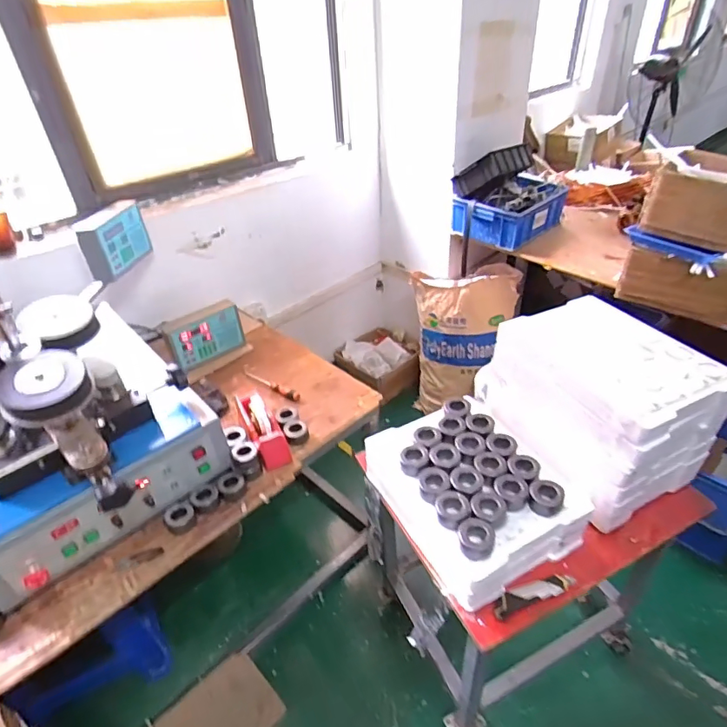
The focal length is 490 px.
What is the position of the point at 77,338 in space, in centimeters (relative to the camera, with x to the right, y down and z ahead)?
(-54.4, -4.7, 95.7)

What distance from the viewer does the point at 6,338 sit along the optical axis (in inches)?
34.46

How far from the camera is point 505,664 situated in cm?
129.2

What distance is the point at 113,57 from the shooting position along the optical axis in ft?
4.684

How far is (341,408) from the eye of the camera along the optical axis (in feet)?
4.438

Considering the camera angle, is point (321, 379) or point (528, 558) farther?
point (321, 379)

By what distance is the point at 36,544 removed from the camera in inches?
35.91

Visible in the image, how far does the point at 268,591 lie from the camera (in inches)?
63.23

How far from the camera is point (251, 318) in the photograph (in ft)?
5.939

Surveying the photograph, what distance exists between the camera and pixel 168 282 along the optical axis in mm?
1626

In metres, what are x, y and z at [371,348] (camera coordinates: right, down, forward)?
(0.039, -0.067, 2.323)

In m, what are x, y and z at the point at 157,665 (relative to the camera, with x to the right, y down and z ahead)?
(-0.589, 0.868, 1.397)

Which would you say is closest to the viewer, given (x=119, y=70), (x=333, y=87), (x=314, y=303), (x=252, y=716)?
(x=252, y=716)

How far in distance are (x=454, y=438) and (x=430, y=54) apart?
1366 millimetres

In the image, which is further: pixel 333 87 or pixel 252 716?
pixel 333 87

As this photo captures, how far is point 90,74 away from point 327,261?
3.214 feet

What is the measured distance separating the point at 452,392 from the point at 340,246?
30.54 inches

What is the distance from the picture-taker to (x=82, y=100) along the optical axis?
1.409 meters

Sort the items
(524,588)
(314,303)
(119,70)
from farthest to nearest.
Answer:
1. (314,303)
2. (119,70)
3. (524,588)

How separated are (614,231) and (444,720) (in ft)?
5.600

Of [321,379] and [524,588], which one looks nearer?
[524,588]

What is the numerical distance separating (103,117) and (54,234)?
0.370 meters

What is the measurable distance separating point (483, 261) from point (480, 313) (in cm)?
33.5
